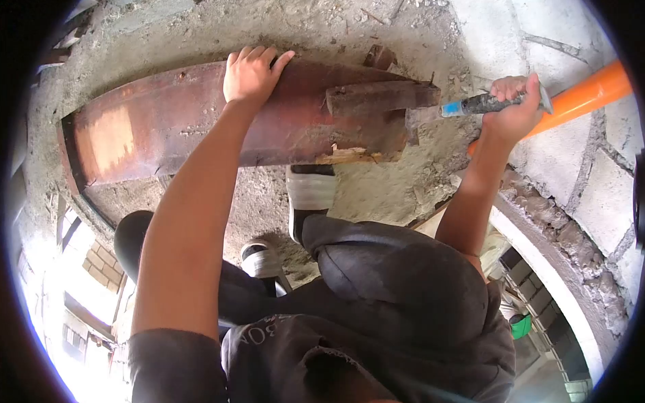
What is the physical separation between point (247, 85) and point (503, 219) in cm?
68.8

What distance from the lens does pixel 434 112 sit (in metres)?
0.323

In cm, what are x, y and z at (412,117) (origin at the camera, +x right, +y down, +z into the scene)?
(18.8, -17.8, 38.6)

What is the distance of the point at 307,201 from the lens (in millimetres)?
504

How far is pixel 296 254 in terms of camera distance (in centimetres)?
67.5

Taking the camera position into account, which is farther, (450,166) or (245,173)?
(450,166)

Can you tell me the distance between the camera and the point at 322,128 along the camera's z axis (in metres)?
0.404

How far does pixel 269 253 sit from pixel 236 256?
0.129 m

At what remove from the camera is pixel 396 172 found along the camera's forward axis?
58.4cm

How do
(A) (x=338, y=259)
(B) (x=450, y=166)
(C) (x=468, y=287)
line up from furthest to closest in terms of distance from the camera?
1. (B) (x=450, y=166)
2. (A) (x=338, y=259)
3. (C) (x=468, y=287)

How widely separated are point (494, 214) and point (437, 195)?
0.728 feet

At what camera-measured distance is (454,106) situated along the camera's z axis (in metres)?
0.269

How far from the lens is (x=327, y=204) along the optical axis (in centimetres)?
52.9

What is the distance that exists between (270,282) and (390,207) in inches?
17.41

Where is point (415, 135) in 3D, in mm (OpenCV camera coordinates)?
(194, -140, 394)

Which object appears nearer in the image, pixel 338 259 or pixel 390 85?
pixel 338 259

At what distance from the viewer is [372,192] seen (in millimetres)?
608

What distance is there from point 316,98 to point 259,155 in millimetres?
162

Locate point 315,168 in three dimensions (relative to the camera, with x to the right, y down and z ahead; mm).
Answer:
(-17, -74, 468)

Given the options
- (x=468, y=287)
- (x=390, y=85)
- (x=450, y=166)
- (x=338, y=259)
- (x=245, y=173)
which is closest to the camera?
(x=468, y=287)

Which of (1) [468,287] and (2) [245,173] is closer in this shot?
(1) [468,287]

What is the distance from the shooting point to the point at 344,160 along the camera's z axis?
0.482 m

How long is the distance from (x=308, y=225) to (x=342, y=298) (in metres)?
0.234
